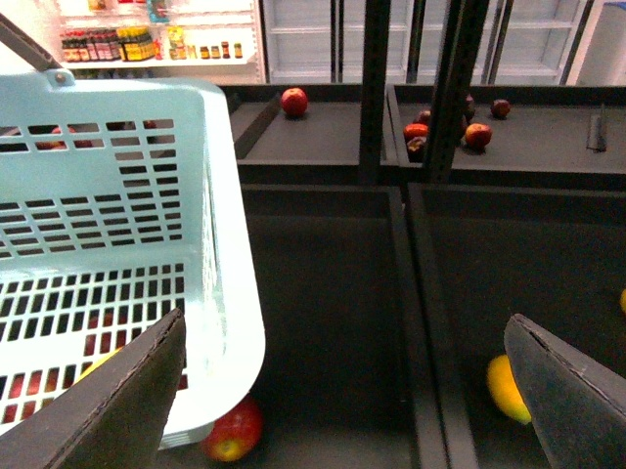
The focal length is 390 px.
Q1. In the end effector frame, what up/down move lines me up with the red fruit at (233, 437)?
1. down: 30.0 cm
2. up: 30.0 cm
A1. 1.

Q2. Does reaching the handle at (22, 46) mean moving the hand left or right?
1. left
2. right
A2. 1.

Q3. Tell the distance of the fingers tips to the basket at (122, 219).
1. 63.2 cm
2. 106.8 cm
3. 37.4 cm
A3. 3.

Q4. I need to line up with the red fruit at (233, 437). How far sideways?
1. right: 8.9 cm
2. left: 8.9 cm
A4. 2.

Q5. Along the viewing direction, how far away is the handle at (22, 46)?
1. 14.2 cm
2. 27.7 cm
3. 104.5 cm
4. 53.8 cm
A5. 2.

Q6. remaining gripper advance to the red fruit at (233, 437)?
1. 35.0 cm
2. 16.2 cm
3. 75.4 cm
4. 7.5 cm
A6. 2.

